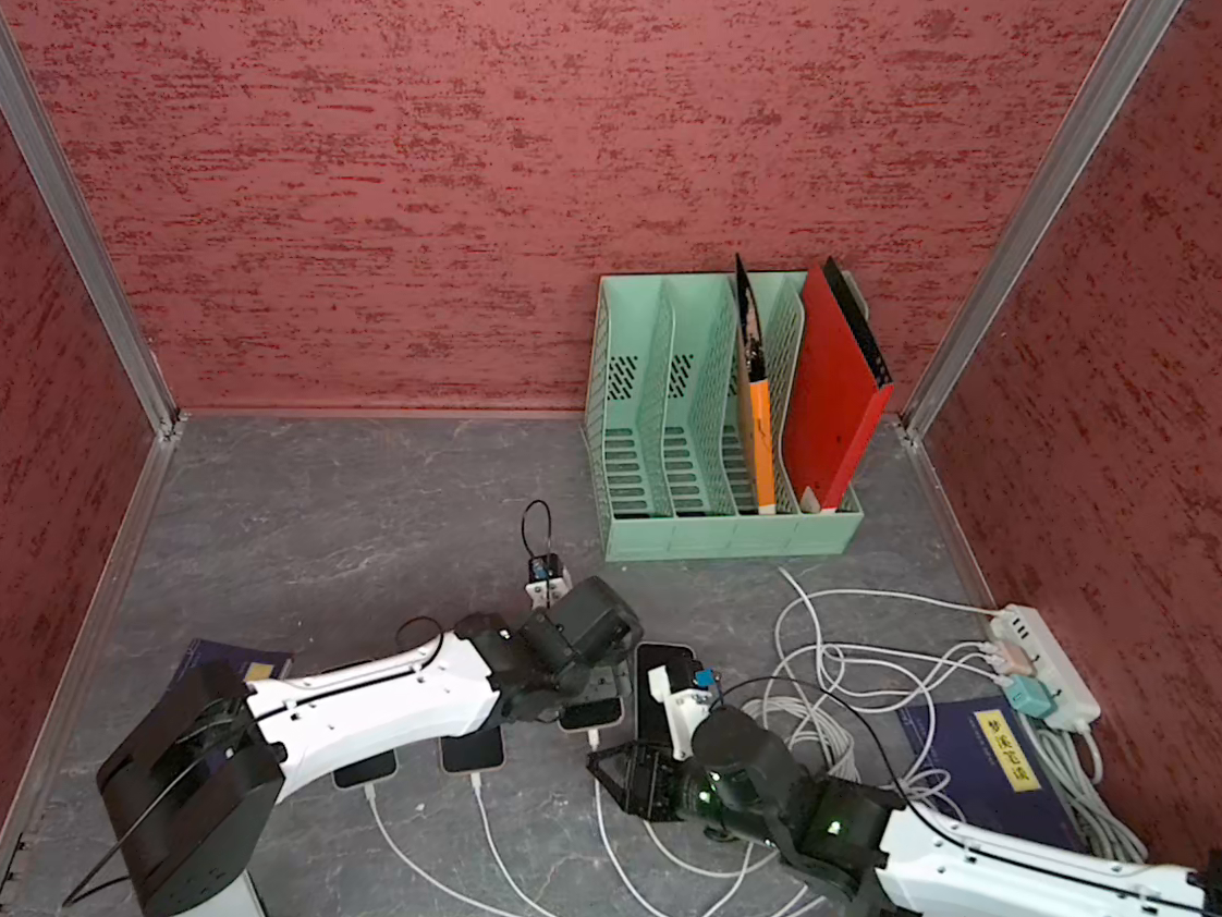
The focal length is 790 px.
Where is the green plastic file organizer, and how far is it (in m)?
(670, 468), 1.156 m
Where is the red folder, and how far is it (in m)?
(844, 407), 0.866 m
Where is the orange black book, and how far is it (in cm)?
(757, 404), 86.4 cm
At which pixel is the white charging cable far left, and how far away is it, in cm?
(400, 853), 82.7 cm
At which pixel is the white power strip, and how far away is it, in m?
(1073, 705), 0.901 m
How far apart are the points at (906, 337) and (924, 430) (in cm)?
18.7
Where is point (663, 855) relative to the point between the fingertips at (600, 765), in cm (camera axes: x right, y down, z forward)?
6.7, 9.9, 1.4
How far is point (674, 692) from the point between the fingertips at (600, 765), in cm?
12.1
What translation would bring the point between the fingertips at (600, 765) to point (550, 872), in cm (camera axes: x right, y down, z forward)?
-5.1, 11.6, 1.1
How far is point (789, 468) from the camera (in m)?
1.056
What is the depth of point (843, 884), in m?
0.588
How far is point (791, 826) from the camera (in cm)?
62.0
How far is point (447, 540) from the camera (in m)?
1.092
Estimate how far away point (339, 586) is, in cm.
104.2
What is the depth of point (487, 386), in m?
1.228
